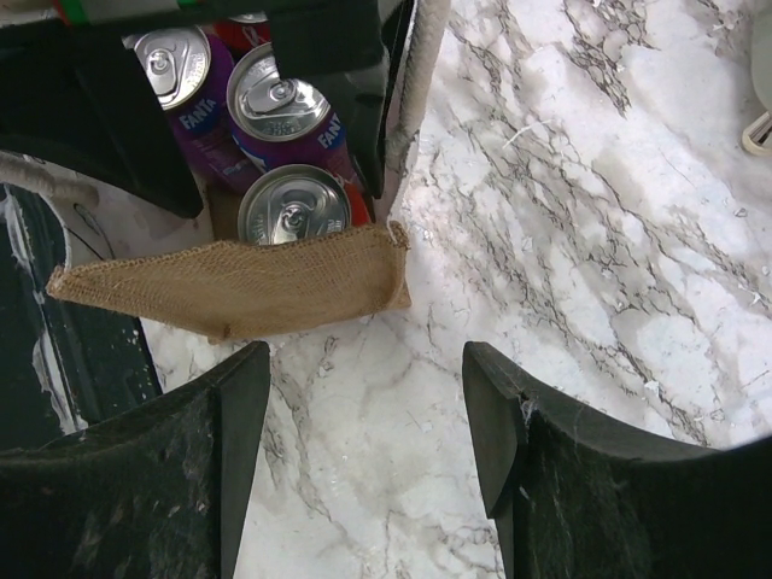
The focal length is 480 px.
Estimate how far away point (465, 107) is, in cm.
34.4
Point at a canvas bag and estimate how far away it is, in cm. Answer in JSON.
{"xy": [221, 290], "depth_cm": 21.6}
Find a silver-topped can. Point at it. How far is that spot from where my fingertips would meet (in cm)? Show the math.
Where the fingertips would meet: pixel (366, 350), depth: about 14.9 cm
Silver-topped can: pixel (296, 202), depth: about 22.0 cm
Forward = object depth - fingertip depth = 22.0 - 14.9 = 7.1 cm
Right of the fingertips: about -3.6 cm
Down from the fingertips: about -6.0 cm
Distance = sqrt(forward^2 + right^2 + down^2) = sqrt(7.1^2 + (-3.6)^2 + (-6.0)^2) = 10.0 cm
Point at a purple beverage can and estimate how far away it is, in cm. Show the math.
Location: (285, 123)
Edges: (232, 73), (333, 174)
Span in the image = sqrt((333 - 232)^2 + (174 - 73)^2) = 143 px
Actual span: about 6.9 cm
Depth = focal length * actual span / span in the image = 480 * 6.9 / 143 = 23.2 cm
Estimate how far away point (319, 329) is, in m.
0.328
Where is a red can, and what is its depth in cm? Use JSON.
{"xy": [245, 33], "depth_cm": 23.7}
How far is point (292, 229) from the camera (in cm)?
21.8
